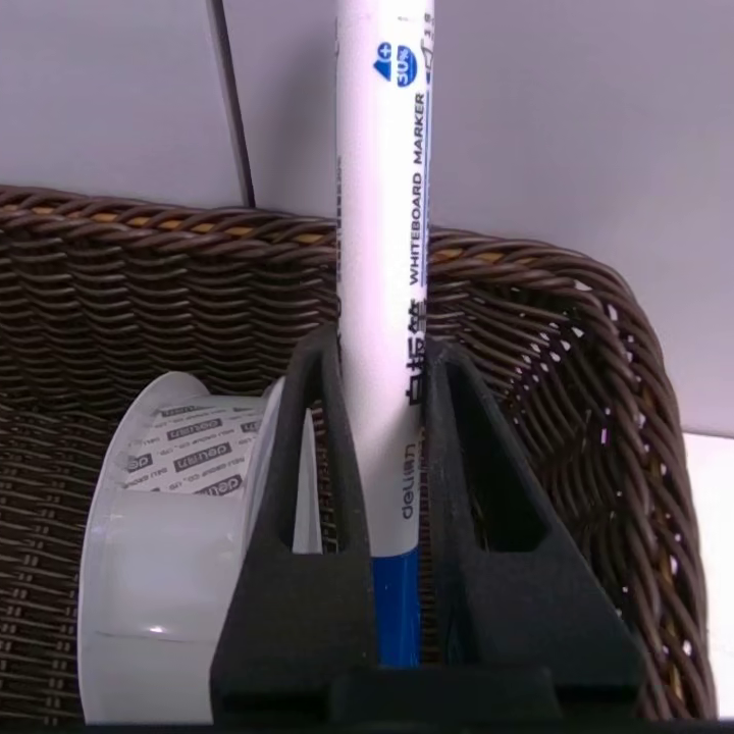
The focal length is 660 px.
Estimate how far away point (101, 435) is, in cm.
27.5
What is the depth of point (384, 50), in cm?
10.1
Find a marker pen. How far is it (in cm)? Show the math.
Position in the image: (385, 203)
Edge pixels: (338, 332), (425, 332)
Span in pixels = 425 − 338 = 87 px
Real span ≈ 1.5 cm
Depth = focal length × real span / span in pixels = 660 × 1.5 / 87 = 11.4 cm
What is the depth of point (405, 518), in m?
0.126
